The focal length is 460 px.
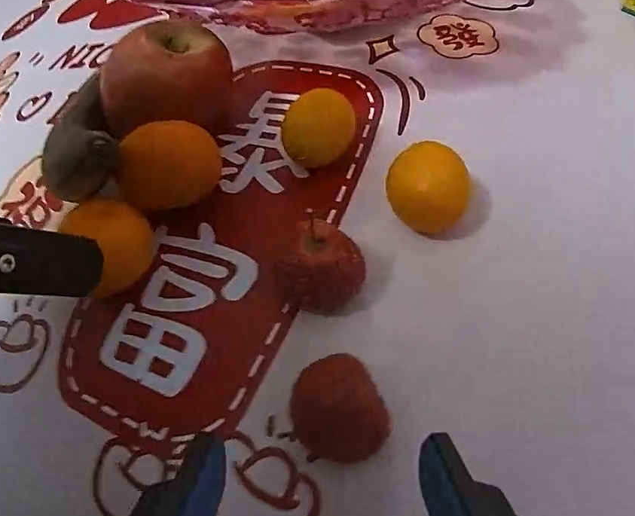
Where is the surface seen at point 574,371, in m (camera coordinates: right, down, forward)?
(0.093, 0.038, 0.144)

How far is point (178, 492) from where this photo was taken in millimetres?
82

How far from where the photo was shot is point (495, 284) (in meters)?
0.165

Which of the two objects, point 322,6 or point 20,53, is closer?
point 322,6

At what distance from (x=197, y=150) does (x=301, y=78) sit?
3.74 inches

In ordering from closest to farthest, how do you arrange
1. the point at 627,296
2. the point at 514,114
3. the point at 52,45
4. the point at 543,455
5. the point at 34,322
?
the point at 543,455
the point at 627,296
the point at 34,322
the point at 514,114
the point at 52,45

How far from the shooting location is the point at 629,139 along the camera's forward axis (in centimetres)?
20.0

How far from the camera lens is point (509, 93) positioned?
221 mm

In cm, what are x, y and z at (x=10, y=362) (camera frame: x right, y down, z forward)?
(-14.0, 4.2, 17.1)

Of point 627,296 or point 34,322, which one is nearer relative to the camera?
point 627,296

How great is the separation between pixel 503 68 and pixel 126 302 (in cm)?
23.1

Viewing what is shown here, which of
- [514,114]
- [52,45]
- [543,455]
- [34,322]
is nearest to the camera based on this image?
[543,455]

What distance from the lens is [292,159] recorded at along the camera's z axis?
0.637 feet

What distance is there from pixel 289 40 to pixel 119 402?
8.83 inches

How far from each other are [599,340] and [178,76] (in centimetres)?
20.1

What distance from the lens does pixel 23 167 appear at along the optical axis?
239mm

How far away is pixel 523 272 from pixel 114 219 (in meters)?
0.158

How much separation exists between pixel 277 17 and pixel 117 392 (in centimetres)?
17.7

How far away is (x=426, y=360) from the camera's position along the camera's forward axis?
0.503 ft

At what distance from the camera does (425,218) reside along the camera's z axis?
0.535 ft

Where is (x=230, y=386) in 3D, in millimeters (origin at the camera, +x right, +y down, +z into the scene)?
(-31, 45, 156)

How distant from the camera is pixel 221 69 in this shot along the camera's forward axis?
0.195 metres

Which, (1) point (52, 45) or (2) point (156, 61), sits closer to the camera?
(2) point (156, 61)
